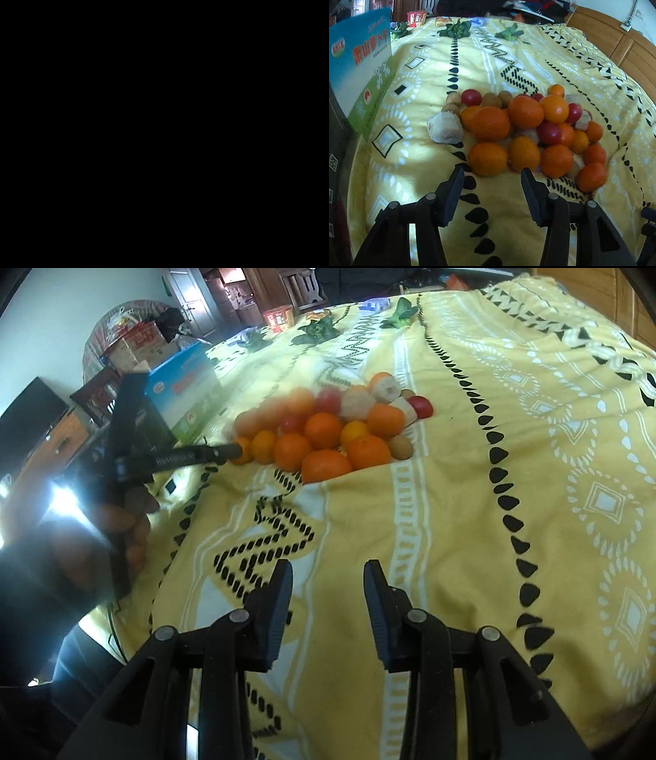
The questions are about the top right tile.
does the yellow patterned bedspread at (472, 61) sit further than 40cm away from the lens
(1) Yes
(2) No
2
does the spot at pixel (488, 104) sit further than 10cm away from the lens
(1) No
(2) Yes
2
does the spot at pixel (603, 140) sit further than 9cm away from the lens
(1) Yes
(2) No
1
does the spot at pixel (476, 212) sit further than 20cm away from the lens
(1) No
(2) Yes
1
does the spot at pixel (594, 146) sit further than 8cm away from the lens
(1) Yes
(2) No
1
does the spot at pixel (469, 168) sit further than 10cm away from the lens
(1) No
(2) Yes
2
quick q: the spot at pixel (562, 134) under 9.3cm from the cam?
(1) Yes
(2) No
2
What's the distance from my viewpoint to the spot at pixel (570, 189)?
(1) 4.0cm
(2) 7.5cm
(3) 14.0cm
3
